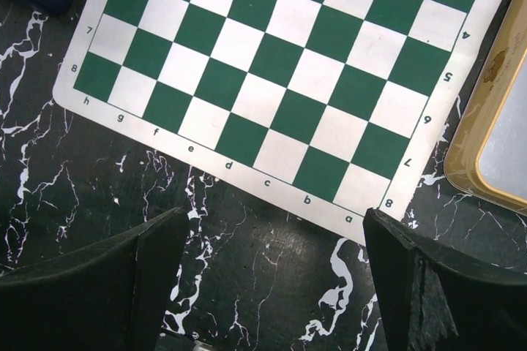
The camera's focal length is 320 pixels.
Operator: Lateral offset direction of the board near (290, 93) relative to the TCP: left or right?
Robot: Looks like right.
